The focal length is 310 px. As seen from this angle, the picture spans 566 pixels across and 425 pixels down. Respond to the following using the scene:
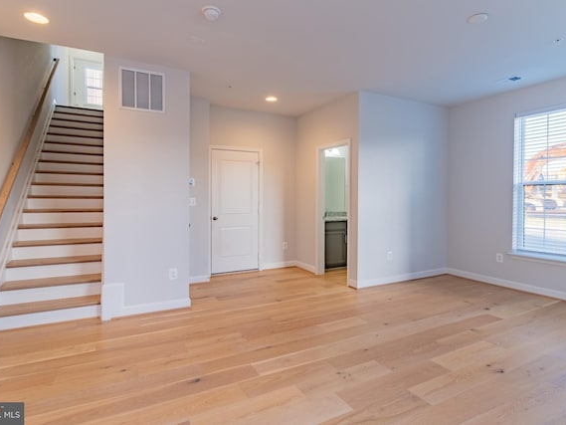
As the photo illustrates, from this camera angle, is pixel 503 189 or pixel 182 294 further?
pixel 503 189

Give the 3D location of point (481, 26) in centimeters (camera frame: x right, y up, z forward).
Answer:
(165, 155, 262)

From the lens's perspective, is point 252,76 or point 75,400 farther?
point 252,76

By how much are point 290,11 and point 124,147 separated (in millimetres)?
2070

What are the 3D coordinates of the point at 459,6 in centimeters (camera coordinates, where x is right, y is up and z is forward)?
(131, 153, 234)

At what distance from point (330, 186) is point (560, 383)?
3.84m

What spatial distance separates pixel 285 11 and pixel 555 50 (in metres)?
2.72

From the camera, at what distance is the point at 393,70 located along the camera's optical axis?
354cm

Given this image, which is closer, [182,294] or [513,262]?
[182,294]

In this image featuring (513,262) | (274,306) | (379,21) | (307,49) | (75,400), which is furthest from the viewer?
(513,262)

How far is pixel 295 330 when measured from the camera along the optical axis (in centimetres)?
290

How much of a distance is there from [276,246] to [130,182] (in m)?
2.83

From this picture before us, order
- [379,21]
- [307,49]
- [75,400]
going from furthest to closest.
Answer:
[307,49] > [379,21] > [75,400]

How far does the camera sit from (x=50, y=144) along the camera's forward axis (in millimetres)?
4549

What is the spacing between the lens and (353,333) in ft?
9.33

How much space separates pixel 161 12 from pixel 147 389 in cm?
271

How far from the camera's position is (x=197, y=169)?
14.9ft

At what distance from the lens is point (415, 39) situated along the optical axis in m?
2.83

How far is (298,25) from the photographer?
255 centimetres

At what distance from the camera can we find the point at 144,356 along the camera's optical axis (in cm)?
238

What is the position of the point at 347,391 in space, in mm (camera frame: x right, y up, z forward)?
(411, -1145, 1986)

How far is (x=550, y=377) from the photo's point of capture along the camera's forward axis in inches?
86.0

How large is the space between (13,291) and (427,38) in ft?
14.9
